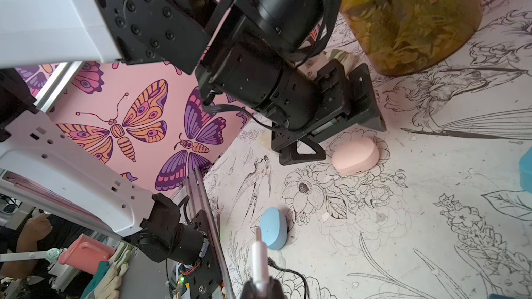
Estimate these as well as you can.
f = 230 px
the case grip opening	43 mm
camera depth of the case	306 mm
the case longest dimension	63 mm
